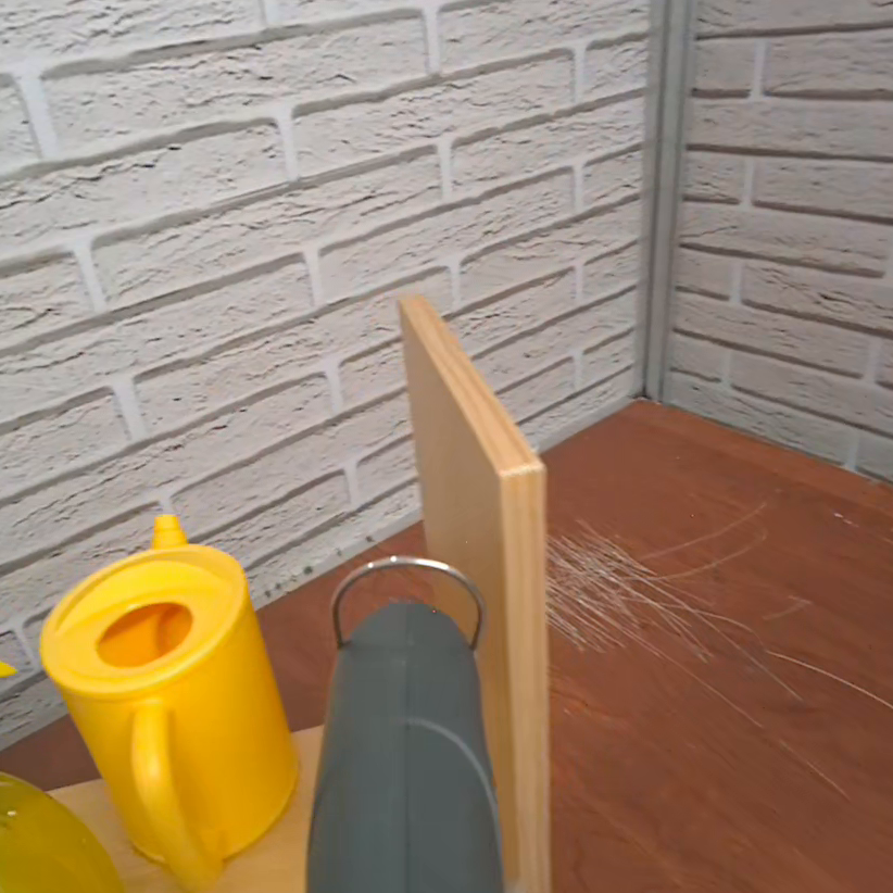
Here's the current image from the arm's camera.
> I need the length of the yellow watering can. Report lengths in cm.
14.2
> Estimate the distance from the camera to the yellow watering can. Report lengths in cm.
33.8
